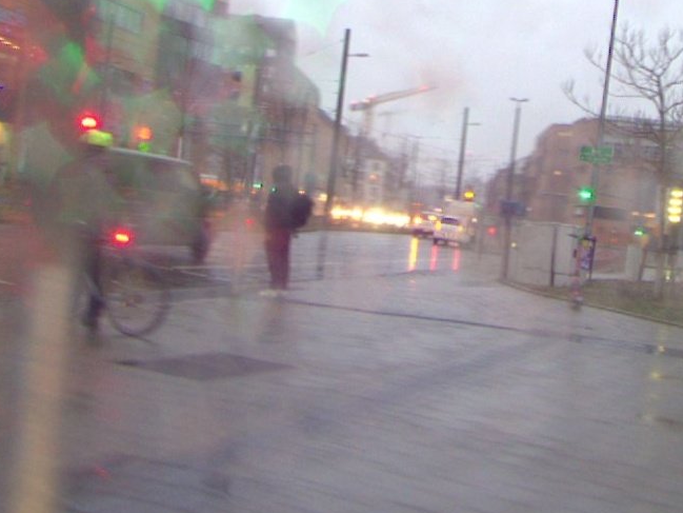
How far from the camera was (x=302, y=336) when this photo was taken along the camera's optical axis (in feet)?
35.6

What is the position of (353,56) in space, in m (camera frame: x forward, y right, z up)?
(51.98, 0.65, 9.70)

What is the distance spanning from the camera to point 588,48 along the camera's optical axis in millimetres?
22003

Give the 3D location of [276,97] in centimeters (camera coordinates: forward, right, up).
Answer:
(4369, -270, 644)

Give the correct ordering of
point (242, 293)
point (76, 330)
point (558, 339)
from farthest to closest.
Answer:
point (242, 293) → point (558, 339) → point (76, 330)

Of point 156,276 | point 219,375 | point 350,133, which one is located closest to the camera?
point 219,375

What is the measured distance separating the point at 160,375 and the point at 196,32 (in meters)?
26.2

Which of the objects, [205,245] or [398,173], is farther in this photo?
[398,173]

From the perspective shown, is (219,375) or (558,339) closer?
(219,375)

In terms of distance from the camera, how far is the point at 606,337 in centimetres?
1294

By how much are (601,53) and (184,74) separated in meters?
15.3

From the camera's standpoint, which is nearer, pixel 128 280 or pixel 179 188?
pixel 128 280

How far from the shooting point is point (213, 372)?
836 centimetres

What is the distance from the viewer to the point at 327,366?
30.0 feet

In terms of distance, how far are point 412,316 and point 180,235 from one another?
24.5 feet

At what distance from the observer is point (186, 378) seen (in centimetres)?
810

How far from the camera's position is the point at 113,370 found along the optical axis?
7.89m

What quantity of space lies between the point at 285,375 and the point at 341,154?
4777 centimetres

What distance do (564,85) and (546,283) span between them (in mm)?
4553

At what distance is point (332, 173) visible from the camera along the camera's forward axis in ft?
171

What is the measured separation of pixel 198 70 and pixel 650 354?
23.6 meters

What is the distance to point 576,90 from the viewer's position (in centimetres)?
2058

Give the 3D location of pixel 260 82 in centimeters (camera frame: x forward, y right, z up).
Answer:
(1478, -113, 237)
